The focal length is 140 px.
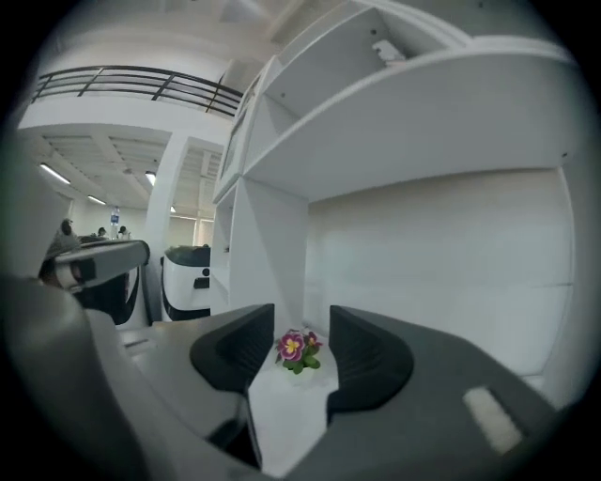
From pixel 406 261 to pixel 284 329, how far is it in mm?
363

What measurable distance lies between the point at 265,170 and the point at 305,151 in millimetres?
104

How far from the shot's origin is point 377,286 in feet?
1.096

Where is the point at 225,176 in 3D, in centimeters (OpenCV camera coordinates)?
(-22.6, -17.9, 36.8)

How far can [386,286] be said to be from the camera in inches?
12.51

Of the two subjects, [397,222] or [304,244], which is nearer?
[397,222]

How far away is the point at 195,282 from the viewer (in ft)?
2.556

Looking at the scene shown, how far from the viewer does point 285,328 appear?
358mm

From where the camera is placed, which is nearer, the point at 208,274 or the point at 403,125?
the point at 403,125

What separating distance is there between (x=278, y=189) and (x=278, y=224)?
9.4cm

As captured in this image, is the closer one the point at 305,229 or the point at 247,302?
the point at 247,302

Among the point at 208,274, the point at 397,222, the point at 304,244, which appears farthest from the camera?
the point at 208,274

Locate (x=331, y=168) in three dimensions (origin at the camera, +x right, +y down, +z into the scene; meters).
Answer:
(0.057, -0.133, 0.258)

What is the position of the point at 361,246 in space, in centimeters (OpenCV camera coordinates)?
(16.4, 2.7, 38.1)

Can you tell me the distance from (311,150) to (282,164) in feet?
0.227

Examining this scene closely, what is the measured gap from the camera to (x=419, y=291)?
25.7 cm

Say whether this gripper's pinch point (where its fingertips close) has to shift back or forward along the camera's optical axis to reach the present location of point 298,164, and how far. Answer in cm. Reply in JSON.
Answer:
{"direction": "forward", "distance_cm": 14.5}

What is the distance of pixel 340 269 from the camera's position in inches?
16.85

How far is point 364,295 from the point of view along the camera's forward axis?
14.13 inches

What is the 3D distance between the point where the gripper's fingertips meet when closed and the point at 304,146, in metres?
0.215

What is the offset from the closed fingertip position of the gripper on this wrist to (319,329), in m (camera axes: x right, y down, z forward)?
(0.069, 0.284, 0.355)

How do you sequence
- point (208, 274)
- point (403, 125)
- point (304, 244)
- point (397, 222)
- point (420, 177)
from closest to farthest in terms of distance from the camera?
1. point (403, 125)
2. point (420, 177)
3. point (397, 222)
4. point (304, 244)
5. point (208, 274)

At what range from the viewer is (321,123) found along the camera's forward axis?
0.496 ft

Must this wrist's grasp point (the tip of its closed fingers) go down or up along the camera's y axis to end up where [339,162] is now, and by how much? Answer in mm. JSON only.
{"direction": "up", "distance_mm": 188}

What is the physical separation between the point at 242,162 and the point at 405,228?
41.5 cm

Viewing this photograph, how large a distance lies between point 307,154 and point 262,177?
5.05 inches

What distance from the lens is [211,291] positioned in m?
0.465
